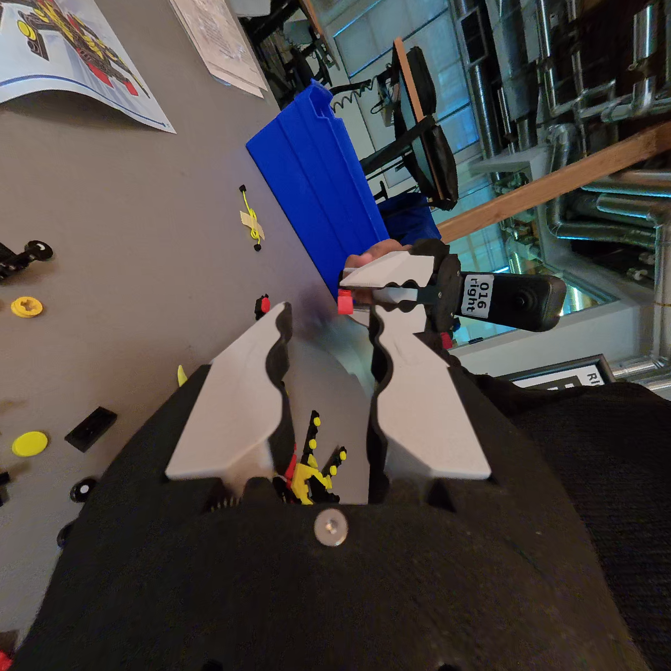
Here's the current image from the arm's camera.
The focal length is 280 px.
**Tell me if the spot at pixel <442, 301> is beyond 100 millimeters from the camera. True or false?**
true

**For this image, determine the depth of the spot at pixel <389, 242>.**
around 253 millimeters

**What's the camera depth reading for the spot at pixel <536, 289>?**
around 221 millimeters

